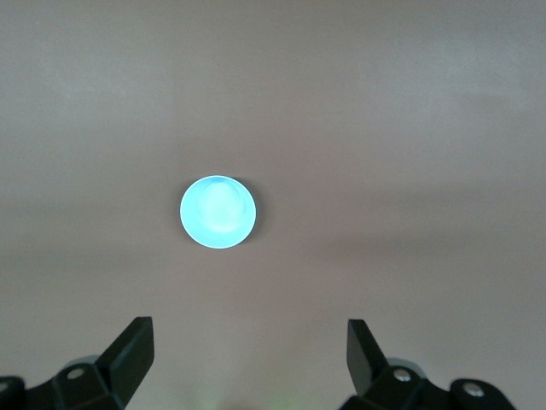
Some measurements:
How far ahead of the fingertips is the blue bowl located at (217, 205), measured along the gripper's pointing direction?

40.5 centimetres

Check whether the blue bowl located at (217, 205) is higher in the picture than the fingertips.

yes

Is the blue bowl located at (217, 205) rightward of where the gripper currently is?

no

